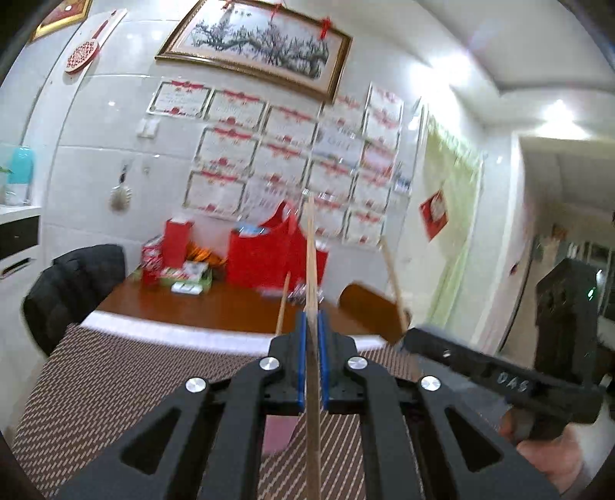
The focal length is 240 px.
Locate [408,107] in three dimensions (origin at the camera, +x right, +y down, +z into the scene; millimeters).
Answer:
(665, -1004, 1252)

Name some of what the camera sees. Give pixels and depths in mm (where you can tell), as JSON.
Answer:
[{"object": "chair", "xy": [73, 285]}, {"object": "wooden chopstick", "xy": [311, 262], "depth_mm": 161}, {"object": "pink cup", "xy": [279, 435], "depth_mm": 237}]

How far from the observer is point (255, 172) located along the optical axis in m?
1.012

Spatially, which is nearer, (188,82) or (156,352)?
(156,352)

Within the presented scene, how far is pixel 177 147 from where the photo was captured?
2.766ft

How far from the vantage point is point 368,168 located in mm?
1236

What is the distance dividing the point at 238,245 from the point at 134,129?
753mm

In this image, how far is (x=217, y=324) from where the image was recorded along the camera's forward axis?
1.868 feet

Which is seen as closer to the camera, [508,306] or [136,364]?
[136,364]

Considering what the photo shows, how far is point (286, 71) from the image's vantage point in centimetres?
91.8

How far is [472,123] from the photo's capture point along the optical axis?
157.7 centimetres

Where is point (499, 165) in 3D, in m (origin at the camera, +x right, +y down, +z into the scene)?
(1.805, -0.868, 1.565)

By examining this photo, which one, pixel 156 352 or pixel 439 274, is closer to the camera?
pixel 156 352

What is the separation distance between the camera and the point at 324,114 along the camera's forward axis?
3.497ft

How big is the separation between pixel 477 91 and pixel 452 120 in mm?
451

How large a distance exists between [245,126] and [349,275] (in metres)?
0.959

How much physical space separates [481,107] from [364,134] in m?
1.514

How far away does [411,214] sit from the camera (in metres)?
1.457
